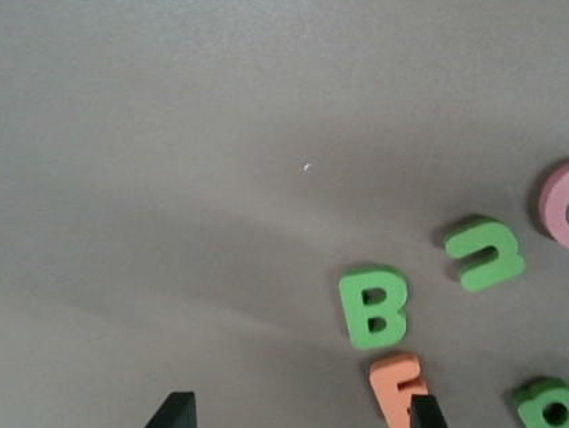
- viewer distance to the surface at [480, 55] (cm): 18
- the surface at [25, 61] depth (cm): 20
- the surface at [473, 415] depth (from camera) (cm): 21
